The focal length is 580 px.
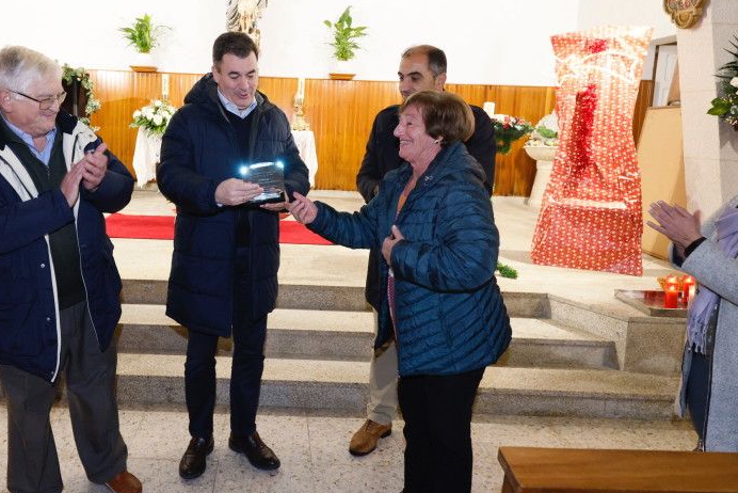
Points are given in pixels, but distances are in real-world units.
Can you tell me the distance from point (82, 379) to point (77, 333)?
181mm

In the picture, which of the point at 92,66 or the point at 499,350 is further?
the point at 92,66

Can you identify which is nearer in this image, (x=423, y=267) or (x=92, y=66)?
(x=423, y=267)

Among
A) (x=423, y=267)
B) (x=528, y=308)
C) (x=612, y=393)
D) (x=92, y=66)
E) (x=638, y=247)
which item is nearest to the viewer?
(x=423, y=267)

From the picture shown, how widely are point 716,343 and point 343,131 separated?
6.53 meters

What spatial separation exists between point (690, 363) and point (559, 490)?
1.33 m

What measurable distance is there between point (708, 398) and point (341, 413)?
64.6 inches

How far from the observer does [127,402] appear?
2962mm

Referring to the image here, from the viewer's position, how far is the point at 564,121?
4975mm

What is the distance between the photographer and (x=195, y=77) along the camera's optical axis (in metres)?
7.65

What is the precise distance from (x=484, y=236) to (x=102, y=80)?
732 centimetres

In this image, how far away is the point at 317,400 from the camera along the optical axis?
3.12 metres

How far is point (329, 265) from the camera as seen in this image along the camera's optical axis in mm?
4366

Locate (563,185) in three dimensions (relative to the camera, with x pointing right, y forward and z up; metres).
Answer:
(1.51, 4.99, 0.52)

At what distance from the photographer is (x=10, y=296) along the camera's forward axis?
1.70m

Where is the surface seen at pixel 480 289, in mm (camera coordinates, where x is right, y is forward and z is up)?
(336, 1968, -127)

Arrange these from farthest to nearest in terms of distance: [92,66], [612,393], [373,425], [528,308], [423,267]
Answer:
1. [92,66]
2. [528,308]
3. [612,393]
4. [373,425]
5. [423,267]

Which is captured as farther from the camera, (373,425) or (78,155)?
(373,425)

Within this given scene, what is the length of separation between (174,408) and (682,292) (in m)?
3.00

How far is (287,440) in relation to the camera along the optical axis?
9.26 feet

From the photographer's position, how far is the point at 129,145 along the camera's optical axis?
7.72 metres

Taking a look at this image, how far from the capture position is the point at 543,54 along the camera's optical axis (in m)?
8.38

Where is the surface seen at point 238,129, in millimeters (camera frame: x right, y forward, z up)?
(-515, 2185, 458)
